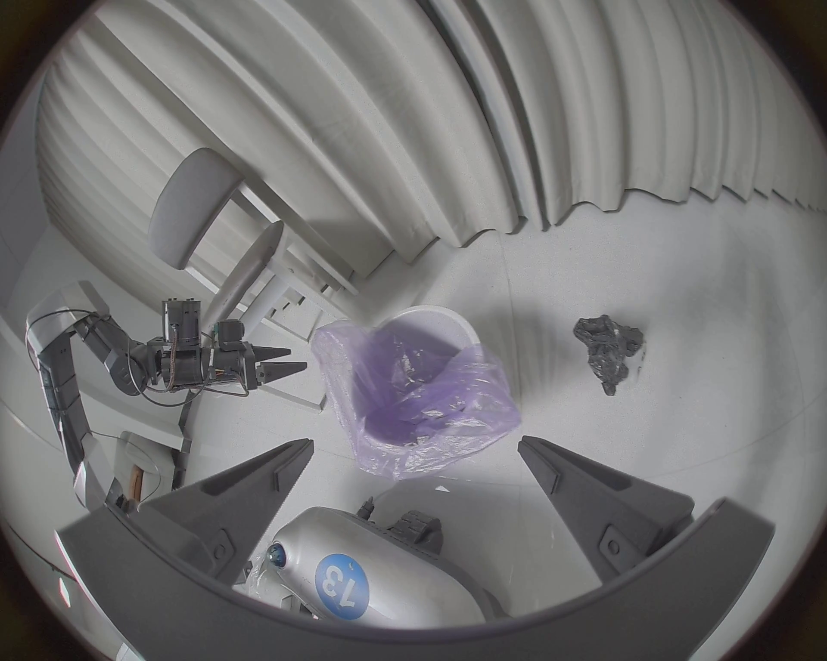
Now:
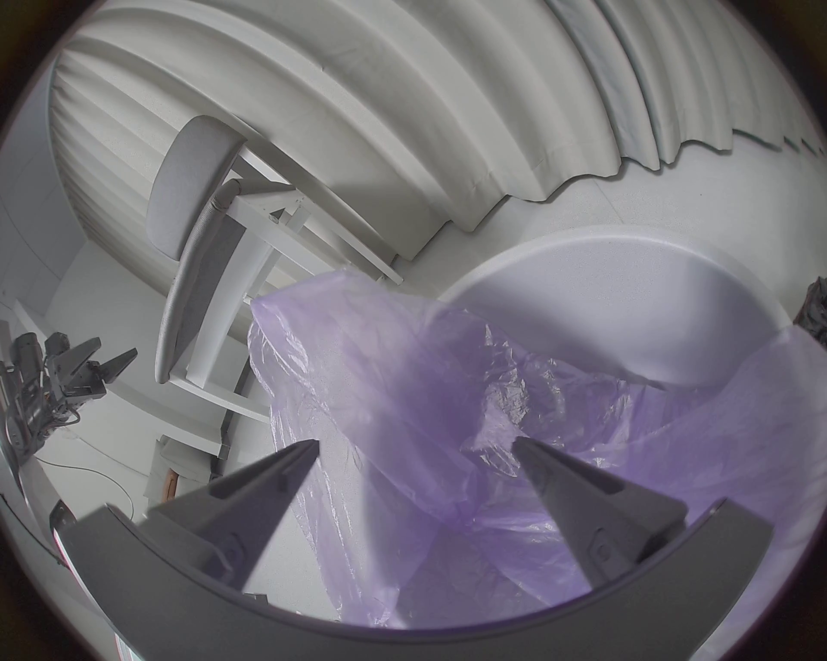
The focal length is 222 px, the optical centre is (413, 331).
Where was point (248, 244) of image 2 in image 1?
[273, 284]
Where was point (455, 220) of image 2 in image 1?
[398, 252]
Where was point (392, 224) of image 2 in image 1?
[352, 251]
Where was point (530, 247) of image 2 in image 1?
[408, 310]
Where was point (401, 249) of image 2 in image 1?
[357, 268]
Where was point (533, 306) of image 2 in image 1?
[413, 329]
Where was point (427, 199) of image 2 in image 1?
[379, 233]
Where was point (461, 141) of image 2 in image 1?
[407, 199]
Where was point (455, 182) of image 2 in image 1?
[399, 229]
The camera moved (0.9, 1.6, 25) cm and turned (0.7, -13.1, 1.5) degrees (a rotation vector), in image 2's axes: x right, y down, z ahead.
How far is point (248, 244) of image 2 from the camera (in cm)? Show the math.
Same point in image 1: (273, 284)
Lens distortion: too large to triangulate
Depth ≈ 21.7 cm
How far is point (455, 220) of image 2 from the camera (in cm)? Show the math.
Same point in image 1: (398, 252)
Lens distortion: too large to triangulate
Depth ≈ 57.2 cm
